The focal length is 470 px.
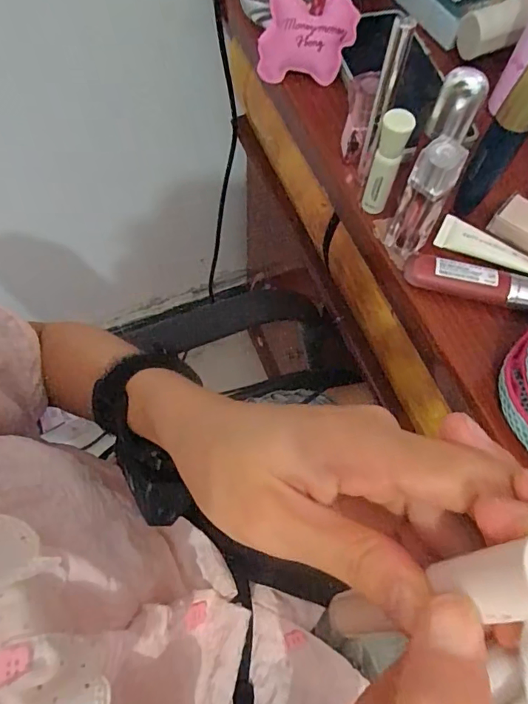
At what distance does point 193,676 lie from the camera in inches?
12.23

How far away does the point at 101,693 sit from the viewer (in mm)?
186

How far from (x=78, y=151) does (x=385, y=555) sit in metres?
0.81

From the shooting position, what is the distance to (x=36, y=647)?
0.20m

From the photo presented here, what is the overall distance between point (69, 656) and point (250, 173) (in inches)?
23.94

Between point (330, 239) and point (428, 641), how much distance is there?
38.4cm

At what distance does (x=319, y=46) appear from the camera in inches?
15.09

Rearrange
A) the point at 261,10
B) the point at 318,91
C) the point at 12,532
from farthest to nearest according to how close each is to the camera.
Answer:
the point at 261,10 → the point at 318,91 → the point at 12,532

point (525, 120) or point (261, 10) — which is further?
point (261, 10)

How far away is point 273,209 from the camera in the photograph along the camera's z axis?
70.8cm

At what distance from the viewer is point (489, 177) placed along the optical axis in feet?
1.04

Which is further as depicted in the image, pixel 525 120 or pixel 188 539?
pixel 188 539

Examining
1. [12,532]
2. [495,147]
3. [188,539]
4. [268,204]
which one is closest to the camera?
[12,532]

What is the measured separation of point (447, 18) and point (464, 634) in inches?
19.16

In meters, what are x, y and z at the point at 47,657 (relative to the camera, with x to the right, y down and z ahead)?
(-0.090, 0.127, 0.193)

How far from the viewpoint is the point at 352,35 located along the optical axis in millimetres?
382

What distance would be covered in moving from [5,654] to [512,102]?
1.217 feet

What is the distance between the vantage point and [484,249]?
1.067ft

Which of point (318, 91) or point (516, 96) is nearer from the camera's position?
point (516, 96)

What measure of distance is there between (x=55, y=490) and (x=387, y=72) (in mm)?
307

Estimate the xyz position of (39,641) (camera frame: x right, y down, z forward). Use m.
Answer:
(-0.094, 0.122, 0.196)

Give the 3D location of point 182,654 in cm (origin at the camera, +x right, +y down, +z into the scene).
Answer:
(-5.4, 19.9, 30.5)

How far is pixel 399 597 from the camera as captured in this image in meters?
0.12
